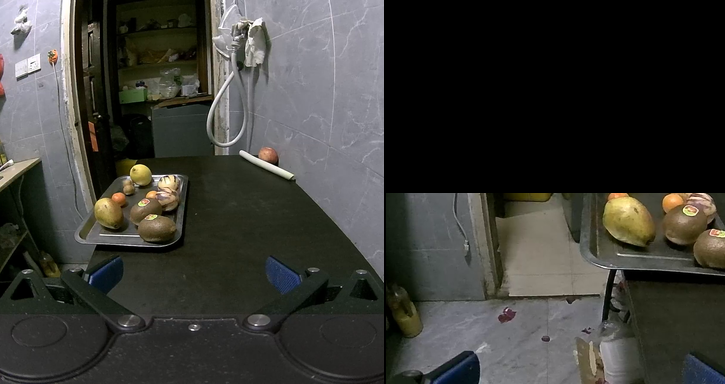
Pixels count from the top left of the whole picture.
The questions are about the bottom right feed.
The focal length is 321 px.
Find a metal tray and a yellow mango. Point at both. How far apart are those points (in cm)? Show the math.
Metal tray: at (622, 259), depth ≈ 38.0 cm
Yellow mango: at (627, 220), depth ≈ 37.8 cm
Gap in the image plane ≈ 4.8 cm
Depth gap = 38.0 - 37.8 = 0.2 cm
Straight-line distance = √(gap in the image plane² + depth gap²) = √(4.8² + 0.2²) = 4.8 cm
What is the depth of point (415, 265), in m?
1.202
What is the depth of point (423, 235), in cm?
112.1
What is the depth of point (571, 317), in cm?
130.8
